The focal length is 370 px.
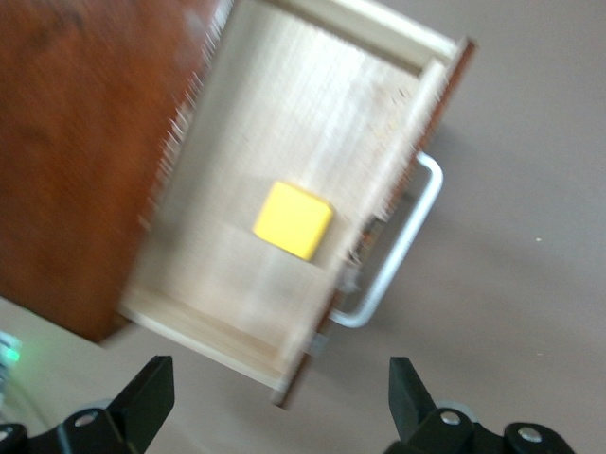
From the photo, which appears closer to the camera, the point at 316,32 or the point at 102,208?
the point at 102,208

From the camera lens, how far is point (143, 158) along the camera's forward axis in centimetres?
26.6

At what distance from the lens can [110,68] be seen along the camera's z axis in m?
0.26

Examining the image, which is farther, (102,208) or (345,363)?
(345,363)

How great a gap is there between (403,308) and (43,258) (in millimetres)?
391

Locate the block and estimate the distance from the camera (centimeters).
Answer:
(293, 220), 30.3 centimeters

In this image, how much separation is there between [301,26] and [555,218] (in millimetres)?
361

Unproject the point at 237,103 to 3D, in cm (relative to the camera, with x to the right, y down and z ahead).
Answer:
(-6.3, -11.6, 33.4)

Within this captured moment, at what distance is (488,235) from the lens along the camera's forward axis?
44.6 centimetres

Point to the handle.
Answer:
[401, 252]

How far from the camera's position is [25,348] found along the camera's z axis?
0.56 m

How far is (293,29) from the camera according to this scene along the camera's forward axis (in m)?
0.32

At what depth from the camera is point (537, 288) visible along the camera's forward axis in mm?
448

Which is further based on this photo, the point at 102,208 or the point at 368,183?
the point at 368,183

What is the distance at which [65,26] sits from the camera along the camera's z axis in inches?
10.20

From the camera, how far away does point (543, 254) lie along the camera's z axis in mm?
441

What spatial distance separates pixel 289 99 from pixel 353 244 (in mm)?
144

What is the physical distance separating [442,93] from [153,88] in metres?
0.20

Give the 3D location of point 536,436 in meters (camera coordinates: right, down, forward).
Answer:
(0.059, 0.053, 0.093)
